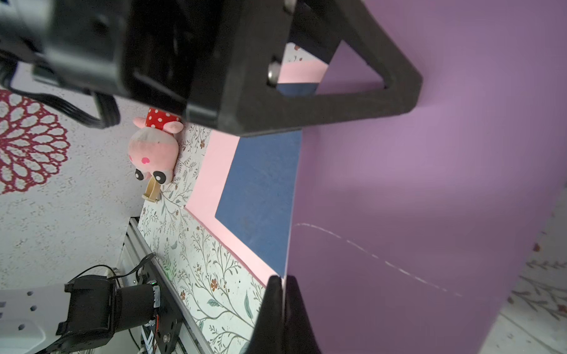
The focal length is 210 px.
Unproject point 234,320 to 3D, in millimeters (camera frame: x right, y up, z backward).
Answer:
(-62, -170, -271)

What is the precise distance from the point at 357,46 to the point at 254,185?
0.13 m

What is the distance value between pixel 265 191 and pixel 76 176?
617 millimetres

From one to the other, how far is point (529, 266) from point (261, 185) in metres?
0.17

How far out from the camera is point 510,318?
125 millimetres

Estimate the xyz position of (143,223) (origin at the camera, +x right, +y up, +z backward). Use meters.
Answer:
(-0.366, -0.114, -0.550)

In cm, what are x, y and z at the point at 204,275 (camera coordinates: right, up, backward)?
(-12.3, -14.2, -33.1)

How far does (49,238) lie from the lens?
516mm

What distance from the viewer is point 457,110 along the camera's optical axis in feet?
0.31

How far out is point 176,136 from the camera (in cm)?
50.8

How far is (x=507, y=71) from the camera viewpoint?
0.09 metres

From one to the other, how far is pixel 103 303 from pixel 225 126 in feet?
1.33

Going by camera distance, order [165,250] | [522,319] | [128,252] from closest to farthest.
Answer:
1. [522,319]
2. [165,250]
3. [128,252]

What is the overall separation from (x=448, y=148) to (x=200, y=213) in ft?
1.19

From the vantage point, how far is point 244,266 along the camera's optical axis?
10.81 inches

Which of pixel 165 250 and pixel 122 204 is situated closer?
pixel 165 250

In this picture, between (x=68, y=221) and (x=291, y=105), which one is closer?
(x=291, y=105)

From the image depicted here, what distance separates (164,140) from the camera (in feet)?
1.47

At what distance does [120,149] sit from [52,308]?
40.5 cm

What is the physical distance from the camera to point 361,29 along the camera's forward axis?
2.81 inches

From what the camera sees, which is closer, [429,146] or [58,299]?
[429,146]

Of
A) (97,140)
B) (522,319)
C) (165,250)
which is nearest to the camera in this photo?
(522,319)

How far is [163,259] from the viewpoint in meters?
0.44
